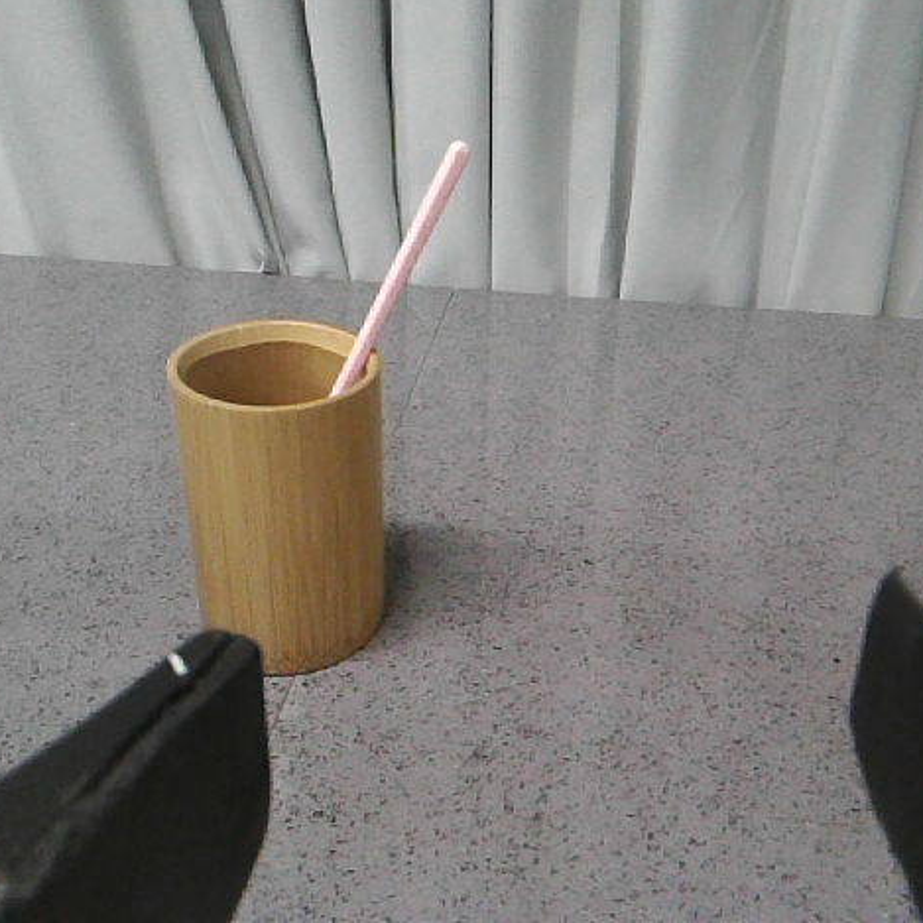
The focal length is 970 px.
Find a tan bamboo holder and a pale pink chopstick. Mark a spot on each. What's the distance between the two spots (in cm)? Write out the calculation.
Tan bamboo holder: pixel (280, 459), depth ≈ 36.6 cm
Pale pink chopstick: pixel (455, 156), depth ≈ 37.6 cm
Gap across the image ≈ 13.4 cm
Depth gap = 37.6 − 36.6 = 1.0 cm
Straight-line distance = √(gap across the image² + depth gap²) = √(13.4² + 1.0²) = 13.4 cm
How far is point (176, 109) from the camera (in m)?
0.768
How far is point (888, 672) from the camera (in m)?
0.104
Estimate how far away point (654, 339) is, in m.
0.745
